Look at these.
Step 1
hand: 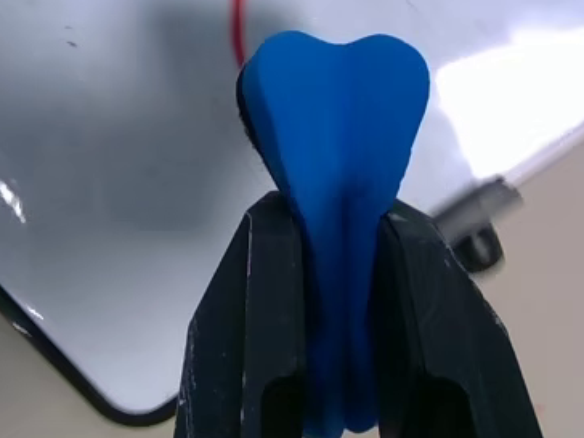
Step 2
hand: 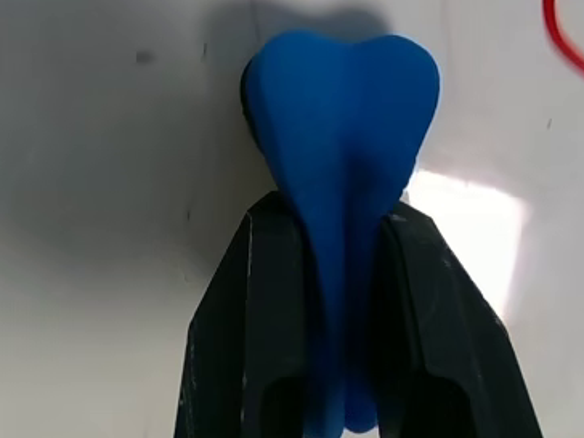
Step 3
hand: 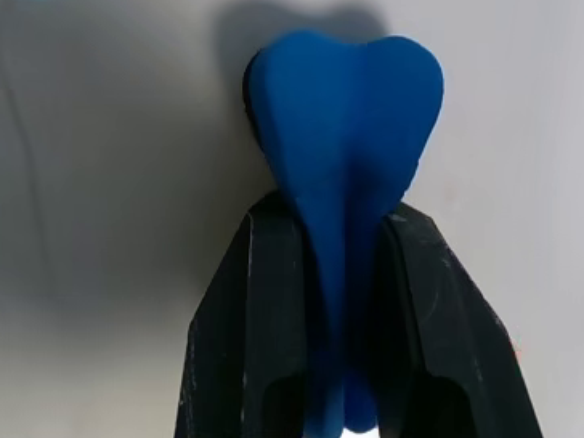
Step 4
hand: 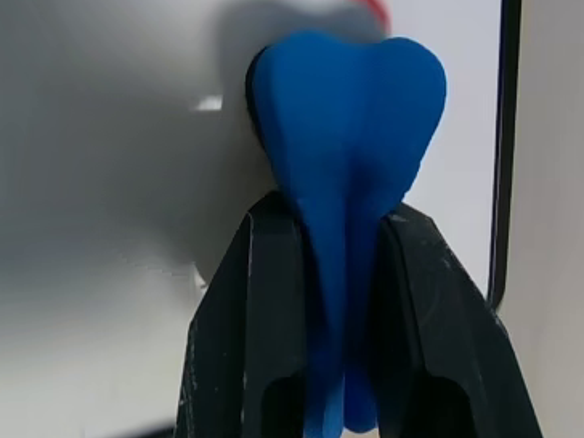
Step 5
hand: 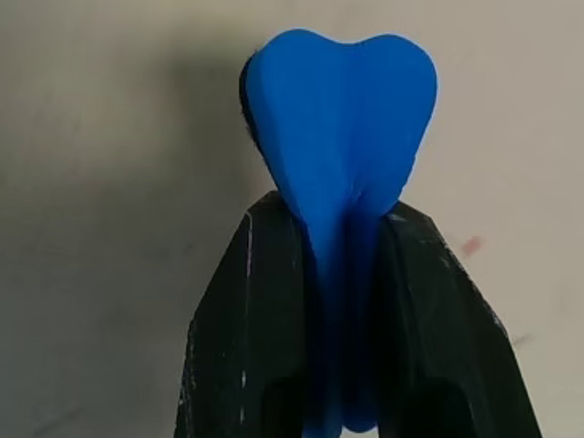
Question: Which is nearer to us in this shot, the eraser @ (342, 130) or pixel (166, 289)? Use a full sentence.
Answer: The eraser @ (342, 130) and pixel (166, 289) differ in depth, and the closer of them is the eraser @ (342, 130).

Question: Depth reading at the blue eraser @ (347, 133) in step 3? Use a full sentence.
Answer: Judging by eye, the blue eraser @ (347, 133) in step 3 is 10.7 centimeters from the camera.

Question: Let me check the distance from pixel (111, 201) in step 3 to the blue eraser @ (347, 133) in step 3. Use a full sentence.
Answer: Measured in 3D, the distance from pixel (111, 201) in step 3 to the blue eraser @ (347, 133) in step 3 is 4.4 centimeters.

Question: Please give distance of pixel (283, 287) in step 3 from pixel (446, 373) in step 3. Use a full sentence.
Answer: The estimated distance from pixel (446, 373) in step 3 to pixel (283, 287) in step 3 is 2.5 centimeters.

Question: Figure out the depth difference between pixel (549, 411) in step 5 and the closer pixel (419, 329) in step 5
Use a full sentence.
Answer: Measured from the camera, pixel (549, 411) in step 5 sits behind pixel (419, 329) in step 5 by 6.8 centimeters.

